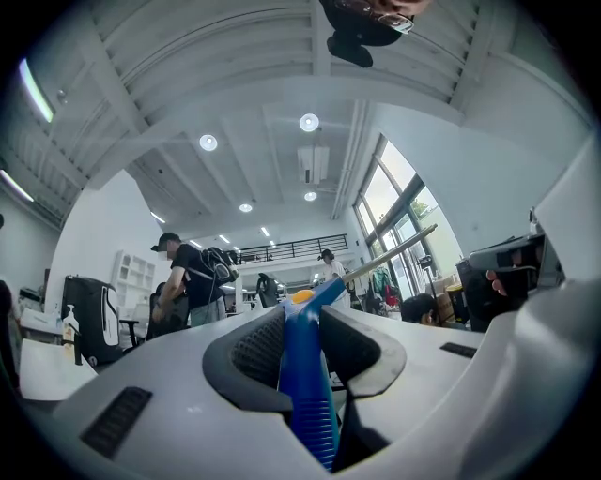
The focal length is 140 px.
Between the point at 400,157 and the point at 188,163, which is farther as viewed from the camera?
the point at 188,163

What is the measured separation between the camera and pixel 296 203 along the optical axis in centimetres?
751.7

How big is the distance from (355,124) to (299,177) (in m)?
3.294

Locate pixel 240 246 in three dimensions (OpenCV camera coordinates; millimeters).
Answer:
(-3049, 460, 6975)

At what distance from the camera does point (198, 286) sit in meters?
1.032

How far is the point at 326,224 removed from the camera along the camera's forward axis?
7.207 m

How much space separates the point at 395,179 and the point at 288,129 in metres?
3.843

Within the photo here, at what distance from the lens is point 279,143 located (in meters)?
4.682

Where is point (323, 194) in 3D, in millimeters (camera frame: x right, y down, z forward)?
(1170, -2145, 6875)

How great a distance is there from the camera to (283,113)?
3.726m

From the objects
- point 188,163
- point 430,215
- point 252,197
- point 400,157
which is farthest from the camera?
point 252,197

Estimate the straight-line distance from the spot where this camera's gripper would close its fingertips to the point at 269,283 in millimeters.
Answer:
1130

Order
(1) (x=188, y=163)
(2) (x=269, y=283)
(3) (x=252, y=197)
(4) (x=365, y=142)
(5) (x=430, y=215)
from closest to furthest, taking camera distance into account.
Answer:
(2) (x=269, y=283)
(5) (x=430, y=215)
(4) (x=365, y=142)
(1) (x=188, y=163)
(3) (x=252, y=197)

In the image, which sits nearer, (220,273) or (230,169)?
(220,273)

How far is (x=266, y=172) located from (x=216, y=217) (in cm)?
379.8

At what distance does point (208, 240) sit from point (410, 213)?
882.0 cm

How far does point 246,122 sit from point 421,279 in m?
6.935

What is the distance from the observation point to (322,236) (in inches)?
275.27

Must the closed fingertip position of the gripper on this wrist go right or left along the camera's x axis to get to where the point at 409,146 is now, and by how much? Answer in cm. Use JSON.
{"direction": "right", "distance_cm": 225.0}

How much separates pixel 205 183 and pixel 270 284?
658.7 centimetres

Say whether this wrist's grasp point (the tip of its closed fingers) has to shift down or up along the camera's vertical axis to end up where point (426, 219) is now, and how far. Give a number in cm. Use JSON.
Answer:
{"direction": "up", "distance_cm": 44.8}

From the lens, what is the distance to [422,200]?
261.5cm

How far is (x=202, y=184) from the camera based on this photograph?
5.490 metres

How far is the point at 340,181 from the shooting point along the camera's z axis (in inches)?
211.96

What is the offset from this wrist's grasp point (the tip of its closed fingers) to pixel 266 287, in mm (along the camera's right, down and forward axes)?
(-277, 347, 965)

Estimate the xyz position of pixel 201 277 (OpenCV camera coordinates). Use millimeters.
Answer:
(-852, 346, 1057)

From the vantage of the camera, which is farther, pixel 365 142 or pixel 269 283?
pixel 365 142
